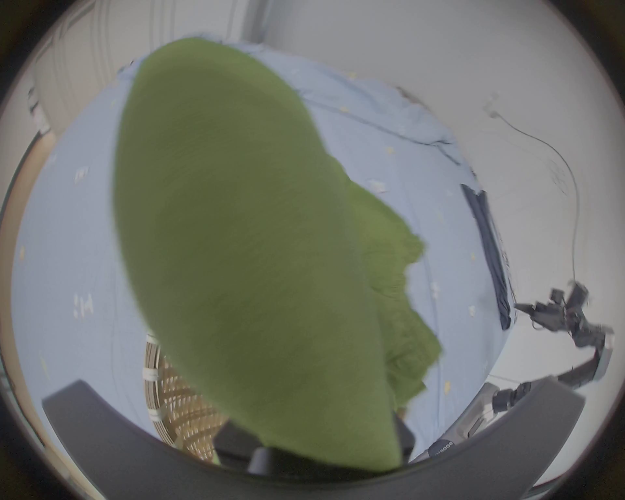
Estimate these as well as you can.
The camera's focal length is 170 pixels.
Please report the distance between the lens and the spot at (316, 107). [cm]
37.4 centimetres
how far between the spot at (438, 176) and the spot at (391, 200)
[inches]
15.6 inches
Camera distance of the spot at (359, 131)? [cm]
40.2 centimetres
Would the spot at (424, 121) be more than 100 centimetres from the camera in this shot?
no
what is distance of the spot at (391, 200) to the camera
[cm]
34.0 centimetres
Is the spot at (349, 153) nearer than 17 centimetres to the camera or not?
no
